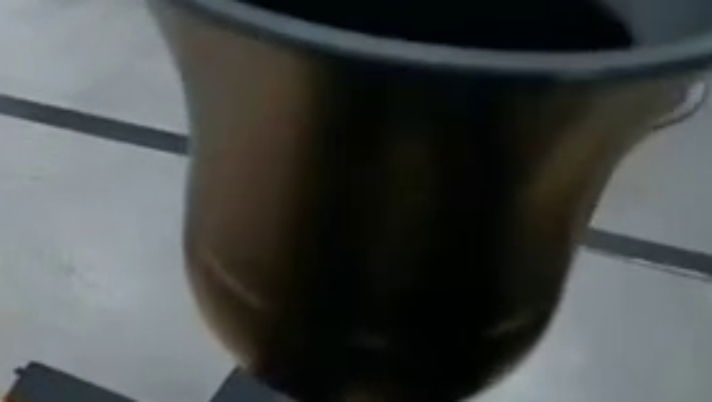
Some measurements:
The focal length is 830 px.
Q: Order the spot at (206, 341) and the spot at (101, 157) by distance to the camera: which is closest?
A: spot at (206, 341)
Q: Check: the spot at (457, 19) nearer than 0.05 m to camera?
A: no
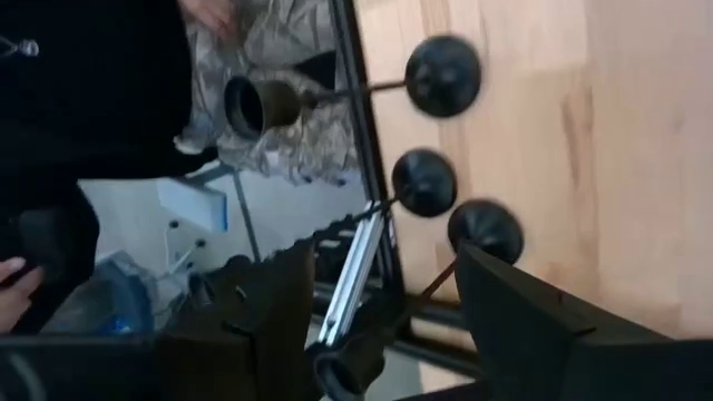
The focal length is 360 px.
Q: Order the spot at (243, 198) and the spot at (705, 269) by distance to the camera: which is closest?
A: spot at (705, 269)
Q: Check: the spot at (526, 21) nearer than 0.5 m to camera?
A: yes
